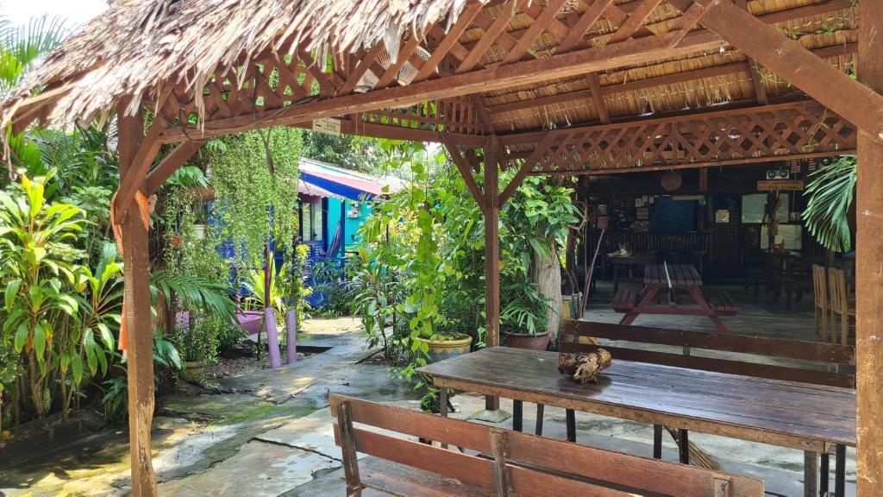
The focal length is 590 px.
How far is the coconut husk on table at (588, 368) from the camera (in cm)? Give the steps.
Endpoints: (558, 369), (612, 361)
True span ≈ 30.6 cm
Span in the image = √((612 − 558)² + (369 − 361)²) = 55 px
Depth = focal length × true span / span in the image = 590 × 30.6 / 55 = 328.3 cm
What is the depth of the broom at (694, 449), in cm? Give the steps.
Endpoints: (664, 427), (721, 469)
True span ≈ 40.5 cm
Span in the image = √((721 − 664)² + (469 − 427)²) = 71 px
Depth = focal length × true span / span in the image = 590 × 40.5 / 71 = 336.5 cm
